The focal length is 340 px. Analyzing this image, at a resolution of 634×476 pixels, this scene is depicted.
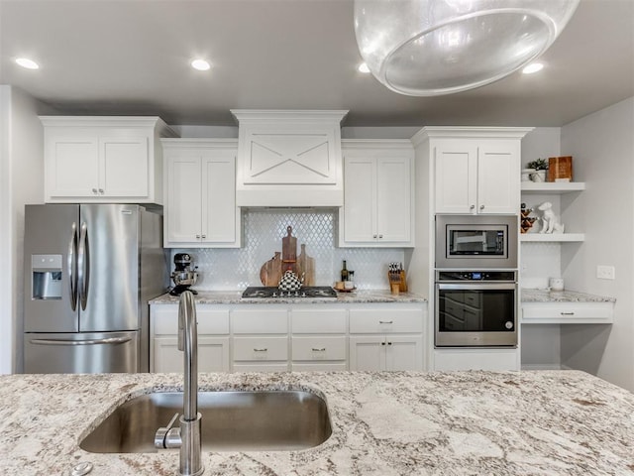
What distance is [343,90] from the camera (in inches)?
104

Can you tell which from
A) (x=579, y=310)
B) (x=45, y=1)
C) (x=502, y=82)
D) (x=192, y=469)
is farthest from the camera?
(x=579, y=310)

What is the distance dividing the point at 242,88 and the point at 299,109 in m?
0.57

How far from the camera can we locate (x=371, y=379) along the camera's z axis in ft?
4.14

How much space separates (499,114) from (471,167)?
2.63 ft

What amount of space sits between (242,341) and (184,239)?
106 centimetres

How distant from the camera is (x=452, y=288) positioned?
2781 mm

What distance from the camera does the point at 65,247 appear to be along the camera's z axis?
2510 millimetres

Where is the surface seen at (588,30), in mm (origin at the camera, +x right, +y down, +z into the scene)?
(1474, -1125, 1866)

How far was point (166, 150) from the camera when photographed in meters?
3.08

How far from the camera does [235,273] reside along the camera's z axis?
3.44m

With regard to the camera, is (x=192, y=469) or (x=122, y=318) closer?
(x=192, y=469)

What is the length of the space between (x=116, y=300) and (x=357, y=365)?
1.92m

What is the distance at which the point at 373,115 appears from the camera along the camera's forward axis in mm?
3172

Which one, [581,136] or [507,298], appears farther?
[581,136]

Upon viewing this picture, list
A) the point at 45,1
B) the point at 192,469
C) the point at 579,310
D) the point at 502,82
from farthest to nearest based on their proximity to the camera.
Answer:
the point at 579,310, the point at 502,82, the point at 45,1, the point at 192,469

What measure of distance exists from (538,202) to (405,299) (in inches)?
75.5

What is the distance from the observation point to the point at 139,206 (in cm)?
264

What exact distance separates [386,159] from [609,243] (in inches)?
80.6

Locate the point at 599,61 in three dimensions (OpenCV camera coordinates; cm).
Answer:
(181, -113, 221)

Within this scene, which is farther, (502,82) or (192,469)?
(502,82)

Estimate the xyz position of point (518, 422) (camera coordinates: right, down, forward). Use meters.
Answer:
(0.56, 0.52, 0.96)

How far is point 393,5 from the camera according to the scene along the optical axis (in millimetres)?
776
